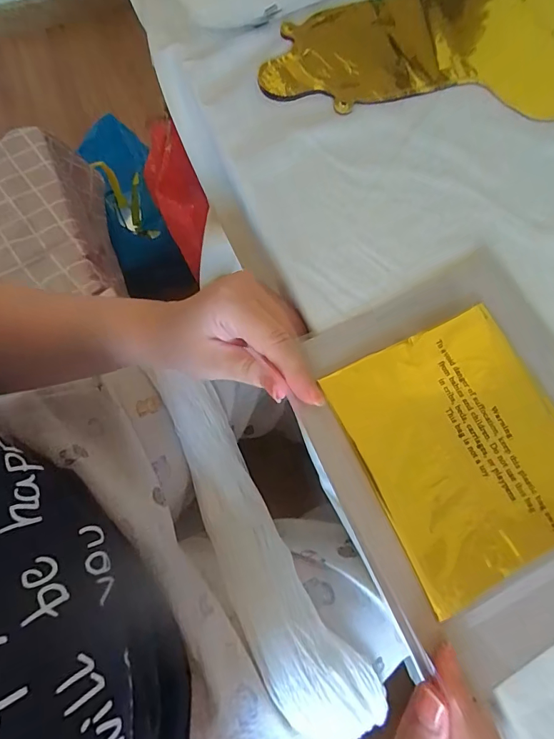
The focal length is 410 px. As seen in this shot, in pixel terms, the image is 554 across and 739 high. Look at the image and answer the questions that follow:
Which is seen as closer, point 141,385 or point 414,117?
point 414,117

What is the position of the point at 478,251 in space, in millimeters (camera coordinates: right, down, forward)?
(140, -82, 267)

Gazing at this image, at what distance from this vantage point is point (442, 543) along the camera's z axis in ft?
0.715

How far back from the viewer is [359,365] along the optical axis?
0.808ft

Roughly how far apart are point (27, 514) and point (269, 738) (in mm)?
272

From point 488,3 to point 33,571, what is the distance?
0.590 metres

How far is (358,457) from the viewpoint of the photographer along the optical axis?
23.6 centimetres

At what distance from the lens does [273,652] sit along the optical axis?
0.380m

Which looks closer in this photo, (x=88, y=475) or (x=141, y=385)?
(x=88, y=475)

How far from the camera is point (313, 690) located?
0.376 m

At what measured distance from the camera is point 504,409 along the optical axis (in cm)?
23.3

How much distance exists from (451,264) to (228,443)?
30.1 cm

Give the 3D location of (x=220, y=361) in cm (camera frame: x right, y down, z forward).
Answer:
(-3.3, -0.7, 25.2)

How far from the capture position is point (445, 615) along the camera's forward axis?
8.31 inches

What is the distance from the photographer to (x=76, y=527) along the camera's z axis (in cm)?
29.9

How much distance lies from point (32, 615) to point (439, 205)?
1.183 feet

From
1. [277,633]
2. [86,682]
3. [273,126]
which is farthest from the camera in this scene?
[277,633]

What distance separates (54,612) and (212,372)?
164mm

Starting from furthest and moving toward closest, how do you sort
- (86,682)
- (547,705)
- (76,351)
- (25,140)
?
(25,140)
(76,351)
(86,682)
(547,705)

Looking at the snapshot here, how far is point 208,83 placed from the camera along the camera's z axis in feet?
1.006

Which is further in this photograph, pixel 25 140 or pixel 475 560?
pixel 25 140

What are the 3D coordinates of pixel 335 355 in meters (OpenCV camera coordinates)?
(0.037, -0.010, 0.250)

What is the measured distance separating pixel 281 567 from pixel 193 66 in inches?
17.97
